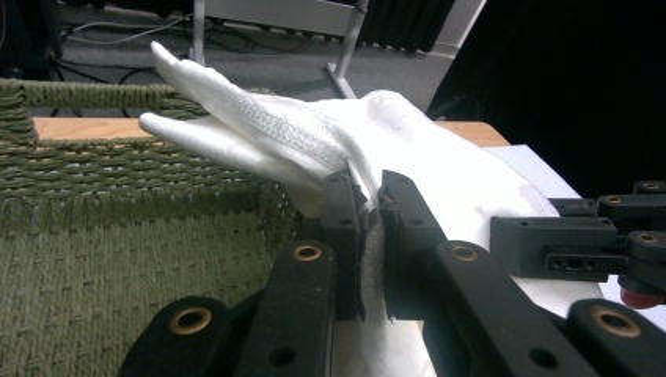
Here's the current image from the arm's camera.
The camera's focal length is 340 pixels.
Depth estimate for pixel (38, 261), please. Round it.
Approximately 26 cm.
From the camera's point of view, which is nearer: pixel (333, 43) or pixel (269, 140)?
Pixel (269, 140).
How far is it from pixel (179, 178) over to pixel (267, 128)? Round it.
Approximately 24 cm.
Say which is more distant from the camera: pixel (421, 231) or pixel (388, 65).
Pixel (388, 65).
